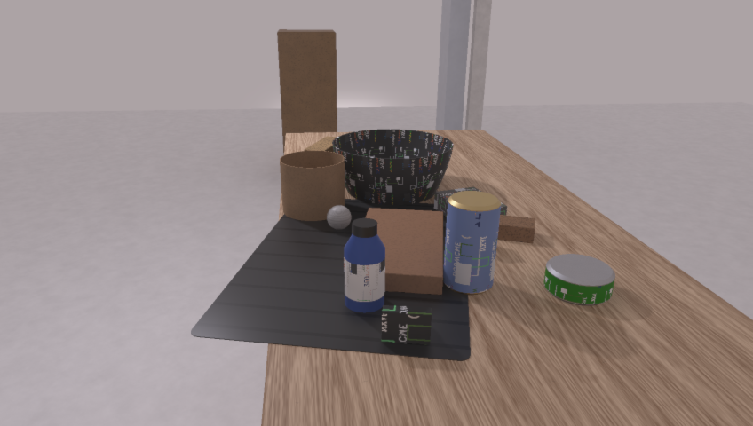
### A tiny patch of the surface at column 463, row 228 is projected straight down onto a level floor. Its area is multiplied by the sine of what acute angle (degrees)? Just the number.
0

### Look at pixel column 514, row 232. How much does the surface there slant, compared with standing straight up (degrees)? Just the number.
0

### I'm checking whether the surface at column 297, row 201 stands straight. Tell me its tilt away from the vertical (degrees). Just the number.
1

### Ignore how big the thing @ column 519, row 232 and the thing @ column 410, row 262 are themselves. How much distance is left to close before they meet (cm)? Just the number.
8

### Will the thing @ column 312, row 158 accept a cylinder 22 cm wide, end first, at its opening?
no

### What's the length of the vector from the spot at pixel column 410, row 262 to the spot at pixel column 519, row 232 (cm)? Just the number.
22

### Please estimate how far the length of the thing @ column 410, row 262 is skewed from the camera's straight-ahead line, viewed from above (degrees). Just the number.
6

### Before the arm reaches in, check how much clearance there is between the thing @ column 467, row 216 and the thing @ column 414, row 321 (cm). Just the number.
11

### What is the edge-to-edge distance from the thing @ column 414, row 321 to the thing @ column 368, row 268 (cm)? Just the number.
5

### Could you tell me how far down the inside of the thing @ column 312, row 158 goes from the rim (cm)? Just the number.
9

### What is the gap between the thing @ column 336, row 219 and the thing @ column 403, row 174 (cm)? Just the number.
10

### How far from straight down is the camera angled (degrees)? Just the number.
69

